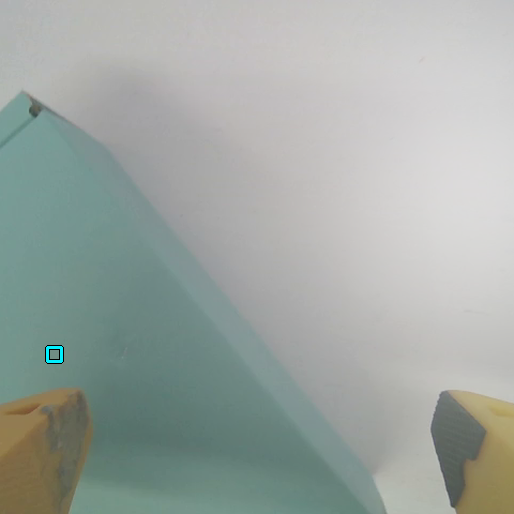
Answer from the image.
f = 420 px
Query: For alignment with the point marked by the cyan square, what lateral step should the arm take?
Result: 5.5 centimeters to the left.
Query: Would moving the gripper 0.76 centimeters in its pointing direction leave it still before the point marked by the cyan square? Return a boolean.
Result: true
